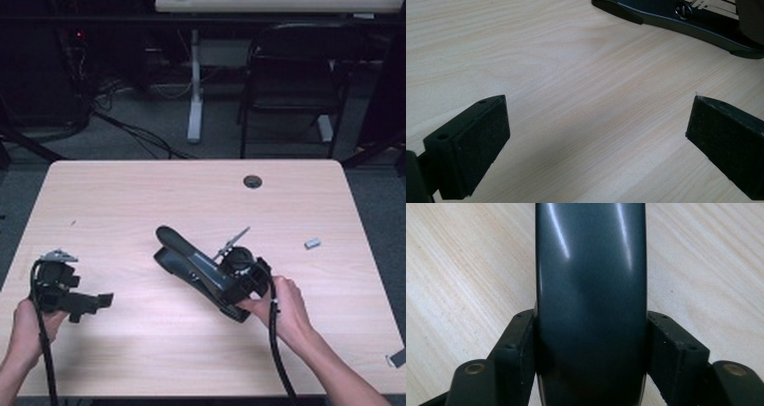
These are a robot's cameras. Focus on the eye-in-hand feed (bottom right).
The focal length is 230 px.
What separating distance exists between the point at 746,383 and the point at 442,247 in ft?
0.578

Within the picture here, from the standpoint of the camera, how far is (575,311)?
86 mm

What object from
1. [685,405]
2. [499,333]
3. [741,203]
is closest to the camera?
[685,405]

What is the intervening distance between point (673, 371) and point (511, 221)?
0.137 metres

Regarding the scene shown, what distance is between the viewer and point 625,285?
3.37 inches

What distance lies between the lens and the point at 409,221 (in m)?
0.154

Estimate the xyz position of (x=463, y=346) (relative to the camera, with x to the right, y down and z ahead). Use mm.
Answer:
(-79, 27, 143)

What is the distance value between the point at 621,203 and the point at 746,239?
0.399 ft

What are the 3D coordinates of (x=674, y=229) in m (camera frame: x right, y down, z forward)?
(0.059, -0.050, 0.160)

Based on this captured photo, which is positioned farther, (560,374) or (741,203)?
(741,203)

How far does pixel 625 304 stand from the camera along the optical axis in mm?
86

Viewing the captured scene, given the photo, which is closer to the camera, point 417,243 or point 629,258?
point 629,258

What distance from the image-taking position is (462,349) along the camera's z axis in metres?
0.142

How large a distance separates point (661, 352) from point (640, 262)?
3.3cm

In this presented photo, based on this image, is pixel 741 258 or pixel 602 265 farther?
pixel 741 258

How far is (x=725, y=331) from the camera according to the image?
0.498 feet

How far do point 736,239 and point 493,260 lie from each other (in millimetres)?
162

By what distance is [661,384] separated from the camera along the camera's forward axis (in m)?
0.085

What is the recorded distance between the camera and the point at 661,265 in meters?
0.156

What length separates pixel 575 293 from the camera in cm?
8.5

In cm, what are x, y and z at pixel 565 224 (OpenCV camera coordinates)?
(-0.7, -2.8, 8.4)

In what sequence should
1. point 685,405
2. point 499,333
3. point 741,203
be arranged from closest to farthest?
point 685,405
point 499,333
point 741,203
